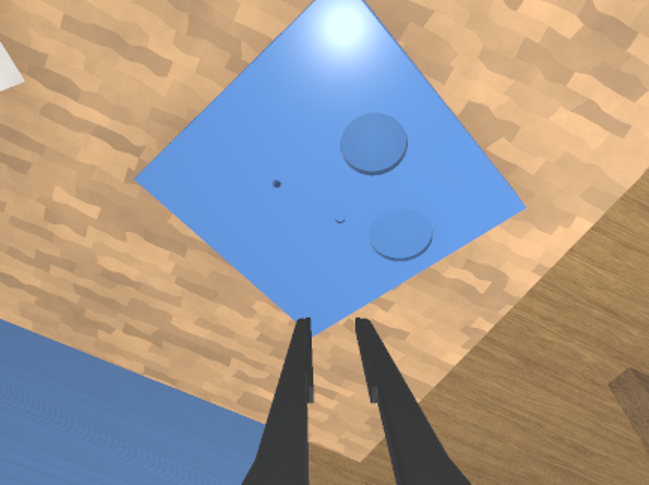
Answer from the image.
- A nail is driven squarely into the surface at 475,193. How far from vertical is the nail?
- 0°
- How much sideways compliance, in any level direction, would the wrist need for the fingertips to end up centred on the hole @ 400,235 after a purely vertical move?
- 10.6 cm
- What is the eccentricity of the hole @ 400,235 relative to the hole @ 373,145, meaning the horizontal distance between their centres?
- 7.5 cm
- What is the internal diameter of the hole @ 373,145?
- 4.5 cm
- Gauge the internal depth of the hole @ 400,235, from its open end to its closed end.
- 0.4 cm
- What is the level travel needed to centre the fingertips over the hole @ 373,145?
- 3.2 cm
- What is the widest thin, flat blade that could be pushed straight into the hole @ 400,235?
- 4.6 cm
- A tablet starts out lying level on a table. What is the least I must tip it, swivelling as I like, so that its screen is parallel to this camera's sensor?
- 34°
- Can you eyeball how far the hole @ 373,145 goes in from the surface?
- 0.7 cm
